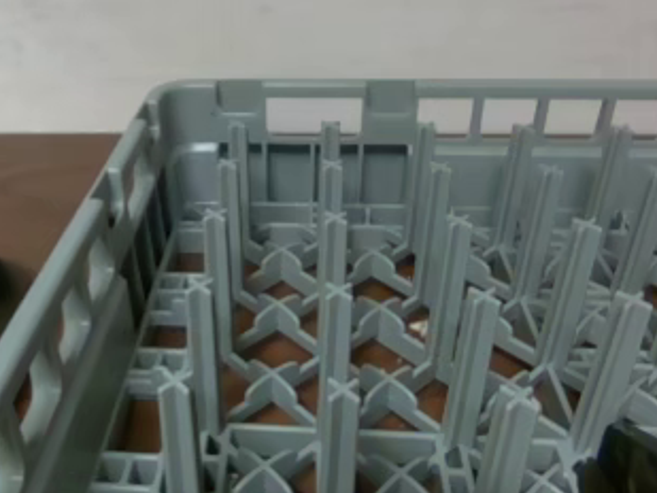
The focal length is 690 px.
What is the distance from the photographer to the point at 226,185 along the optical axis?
40.9cm

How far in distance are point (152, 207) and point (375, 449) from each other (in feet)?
0.626

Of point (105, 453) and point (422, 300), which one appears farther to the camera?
point (422, 300)

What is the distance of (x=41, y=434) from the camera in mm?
230

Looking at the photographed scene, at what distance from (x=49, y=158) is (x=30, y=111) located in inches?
2.63

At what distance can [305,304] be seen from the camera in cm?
37.8

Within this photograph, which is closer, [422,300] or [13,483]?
[13,483]

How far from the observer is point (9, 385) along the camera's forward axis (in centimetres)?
20.3

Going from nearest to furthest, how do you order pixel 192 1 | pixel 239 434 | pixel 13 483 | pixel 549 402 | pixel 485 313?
pixel 13 483 < pixel 485 313 < pixel 239 434 < pixel 549 402 < pixel 192 1

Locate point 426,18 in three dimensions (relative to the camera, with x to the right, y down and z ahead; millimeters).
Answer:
(77, -185, 570)

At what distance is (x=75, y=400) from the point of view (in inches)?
9.99

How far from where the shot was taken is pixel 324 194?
0.416m

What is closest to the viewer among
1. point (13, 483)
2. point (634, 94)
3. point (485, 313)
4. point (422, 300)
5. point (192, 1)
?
point (13, 483)

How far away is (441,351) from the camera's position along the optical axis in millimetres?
341

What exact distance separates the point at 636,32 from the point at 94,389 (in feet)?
1.684

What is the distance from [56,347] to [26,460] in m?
0.044

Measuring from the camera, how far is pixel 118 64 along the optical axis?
577mm

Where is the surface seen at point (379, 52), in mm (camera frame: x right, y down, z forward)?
(41, -162, 582)

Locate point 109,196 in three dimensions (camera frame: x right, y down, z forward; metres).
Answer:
(-0.105, -0.024, 0.320)

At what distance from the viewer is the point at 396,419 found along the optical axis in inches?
12.52

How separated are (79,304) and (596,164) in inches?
12.61

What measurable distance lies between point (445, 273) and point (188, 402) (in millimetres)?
144

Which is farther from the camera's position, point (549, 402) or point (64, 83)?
point (64, 83)
